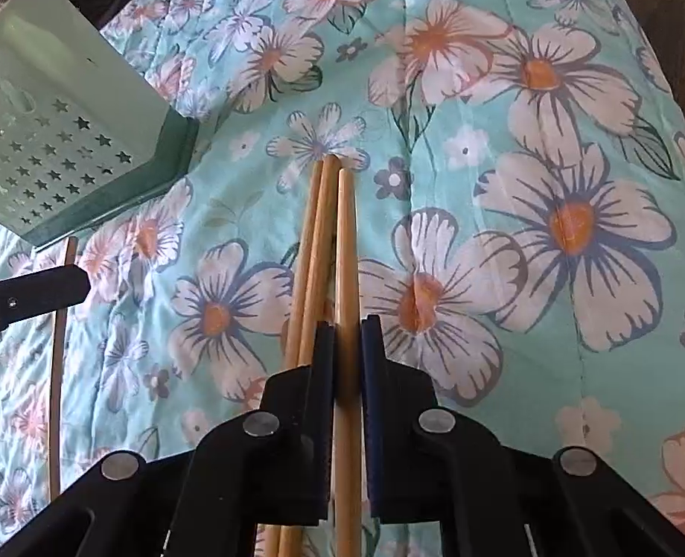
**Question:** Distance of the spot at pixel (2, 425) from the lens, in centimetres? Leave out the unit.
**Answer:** 26.3

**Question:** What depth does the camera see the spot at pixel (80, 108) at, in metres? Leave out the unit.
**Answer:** 0.195

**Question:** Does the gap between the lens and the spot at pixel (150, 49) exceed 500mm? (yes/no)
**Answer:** No

